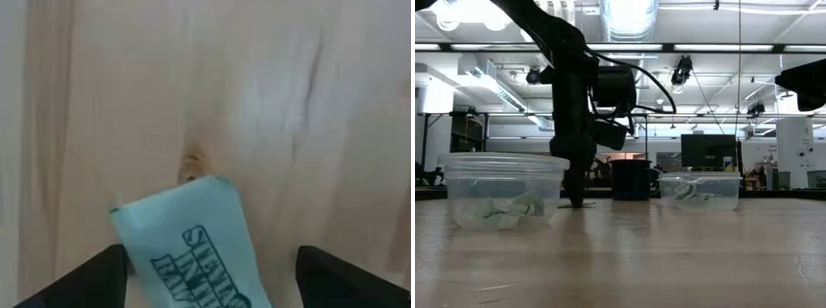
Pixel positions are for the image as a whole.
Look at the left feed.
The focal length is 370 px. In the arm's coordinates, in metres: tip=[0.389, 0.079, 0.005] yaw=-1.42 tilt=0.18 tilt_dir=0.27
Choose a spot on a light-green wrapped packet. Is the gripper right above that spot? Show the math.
Light-green wrapped packet: pixel (202, 277)
Going straight down, the gripper lands at: (214, 261)
Offset right in the picture ≈ -0.003 m
Offset up in the picture ≈ -0.006 m
Picture right, in the arm's axes = (cos(yaw), sin(yaw)) = (cos(-1.42), sin(-1.42)) = (0.150, -0.989)
Picture up, in the arm's axes = (-sin(yaw), cos(yaw)) = (0.989, 0.150)
Move = offset right · picture right + offset up · picture up = -0.003 · (0.150, -0.989) + (-0.006) · (0.989, 0.150) = (-0.006, 0.002) m
Target = tip + move = (0.389, 0.079) + (-0.006, 0.002) = (0.383, 0.081) m
Length of the move = √((-0.006)² + 0.002²) = 0.006 m
Lined up (within 0.02 m)? 0.006 < 0.02, so yes
